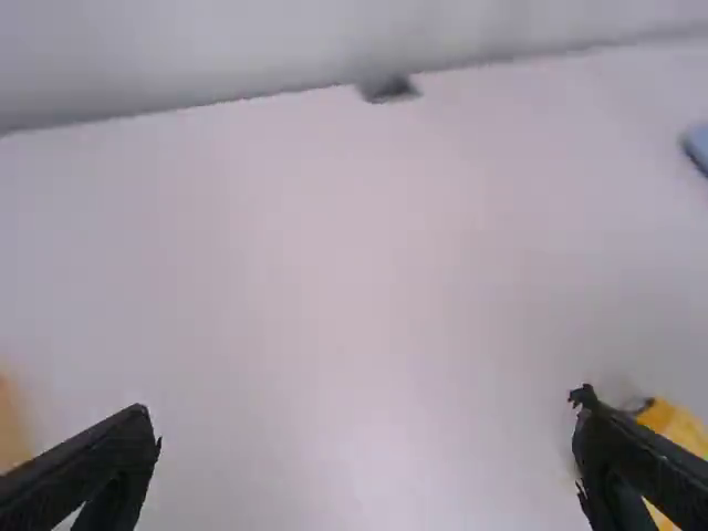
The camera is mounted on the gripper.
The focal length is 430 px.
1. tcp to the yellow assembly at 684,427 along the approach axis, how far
Depth-wise, along the approach, the yellow assembly at 684,427 lies in front of the fingers by 14.1 centimetres.
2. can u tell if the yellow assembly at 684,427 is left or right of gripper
With the gripper as reference, the yellow assembly at 684,427 sits to the right.
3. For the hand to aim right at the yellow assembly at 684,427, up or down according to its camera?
To aim directly at the yellow assembly at 684,427, the end effector must shift, in its own camera frame, down.
